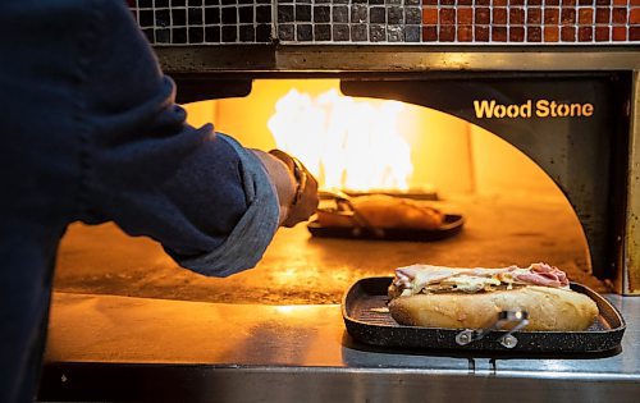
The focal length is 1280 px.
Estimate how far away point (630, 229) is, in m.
1.421
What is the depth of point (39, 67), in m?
0.941
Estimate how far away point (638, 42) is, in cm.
139.0
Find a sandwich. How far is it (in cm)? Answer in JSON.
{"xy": [488, 297], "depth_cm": 122.9}
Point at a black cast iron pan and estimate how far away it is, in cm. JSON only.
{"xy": [444, 339], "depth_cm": 122.2}
